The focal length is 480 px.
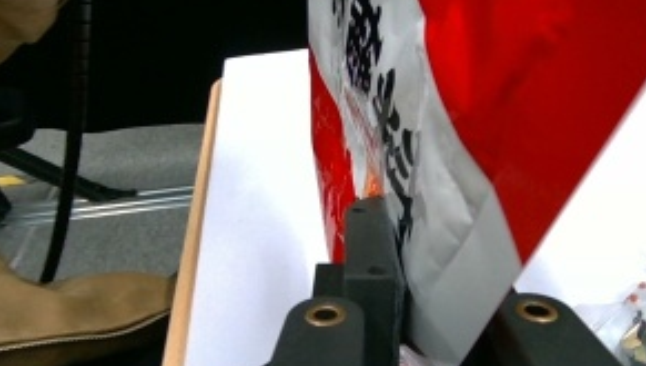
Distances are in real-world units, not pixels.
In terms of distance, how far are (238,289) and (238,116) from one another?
16.6cm

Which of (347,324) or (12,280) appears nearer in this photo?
(347,324)

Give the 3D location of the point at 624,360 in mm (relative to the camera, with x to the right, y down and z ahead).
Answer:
(116, 68, 174)

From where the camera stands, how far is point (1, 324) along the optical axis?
0.262 metres

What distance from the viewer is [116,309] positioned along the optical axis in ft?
1.023

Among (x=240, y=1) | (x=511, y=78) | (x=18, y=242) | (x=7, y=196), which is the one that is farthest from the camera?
(x=7, y=196)

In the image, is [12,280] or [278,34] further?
[278,34]

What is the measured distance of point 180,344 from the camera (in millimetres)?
228

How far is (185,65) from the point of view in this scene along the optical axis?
1228mm

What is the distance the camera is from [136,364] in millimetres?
292

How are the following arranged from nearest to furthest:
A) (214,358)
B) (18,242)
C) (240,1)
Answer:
1. (214,358)
2. (240,1)
3. (18,242)

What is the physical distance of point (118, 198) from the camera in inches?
54.34

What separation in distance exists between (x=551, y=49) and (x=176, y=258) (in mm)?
1217

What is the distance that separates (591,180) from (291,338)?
271 mm

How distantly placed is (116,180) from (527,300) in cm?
151.5

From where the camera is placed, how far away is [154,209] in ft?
4.388

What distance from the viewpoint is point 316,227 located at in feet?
0.886

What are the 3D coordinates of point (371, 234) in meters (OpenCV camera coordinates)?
(0.009, 0.009, 0.088)

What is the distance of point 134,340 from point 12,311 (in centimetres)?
6.6

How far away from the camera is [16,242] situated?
1293 millimetres

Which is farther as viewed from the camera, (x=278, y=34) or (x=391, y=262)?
(x=278, y=34)

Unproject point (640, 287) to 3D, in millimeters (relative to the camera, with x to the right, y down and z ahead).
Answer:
(142, 47, 203)

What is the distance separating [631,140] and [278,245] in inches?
9.44
